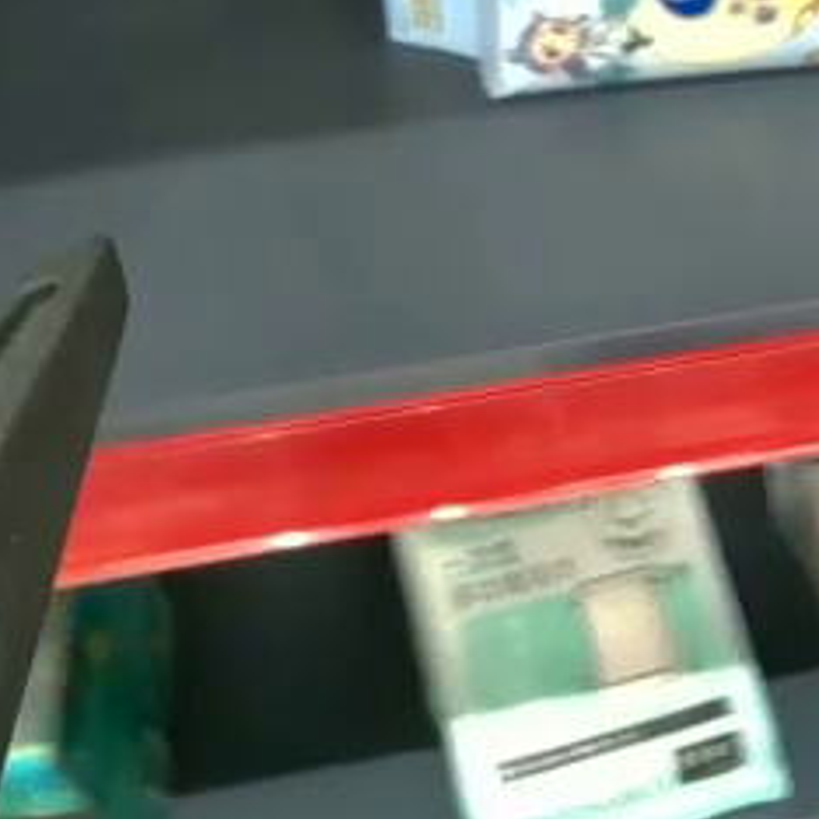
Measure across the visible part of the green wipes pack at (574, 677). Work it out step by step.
Real span ≈ 18.0 cm
Edge pixels: (439, 714), (740, 633)
Span in the image = √((740 − 439)² + (714 − 633)²) = 312 px
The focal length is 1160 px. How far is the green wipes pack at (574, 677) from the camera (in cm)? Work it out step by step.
Depth = focal length × real span / span in the image = 1160 × 18.0 / 312 = 66.9 cm
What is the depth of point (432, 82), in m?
0.481
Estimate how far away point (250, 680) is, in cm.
75.3
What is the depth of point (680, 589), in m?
0.678
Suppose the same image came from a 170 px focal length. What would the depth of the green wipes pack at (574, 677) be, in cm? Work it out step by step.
Depth = focal length × real span / span in the image = 170 × 18.0 / 312 = 9.8 cm
